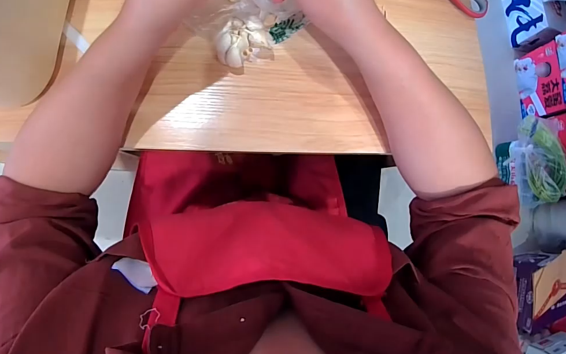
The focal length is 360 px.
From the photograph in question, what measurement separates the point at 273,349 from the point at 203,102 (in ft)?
0.748

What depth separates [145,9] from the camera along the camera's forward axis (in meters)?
0.220

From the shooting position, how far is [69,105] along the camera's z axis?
23.9 cm

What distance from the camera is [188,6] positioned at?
0.748ft

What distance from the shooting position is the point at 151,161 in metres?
0.547

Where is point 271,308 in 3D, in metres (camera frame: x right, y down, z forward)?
(-0.006, 0.095, 0.243)

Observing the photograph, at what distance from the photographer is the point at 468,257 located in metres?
0.278

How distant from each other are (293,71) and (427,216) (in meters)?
0.195

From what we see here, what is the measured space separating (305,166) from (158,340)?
0.501 meters

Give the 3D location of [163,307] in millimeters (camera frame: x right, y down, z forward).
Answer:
(-79, 93, 225)

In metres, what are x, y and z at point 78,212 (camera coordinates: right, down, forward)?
(-0.177, 0.036, 0.275)

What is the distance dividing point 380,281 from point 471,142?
14.8cm

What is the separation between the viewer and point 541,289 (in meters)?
0.973

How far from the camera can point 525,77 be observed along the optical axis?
1183mm

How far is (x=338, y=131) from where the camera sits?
345 mm

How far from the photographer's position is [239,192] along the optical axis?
2.002 ft
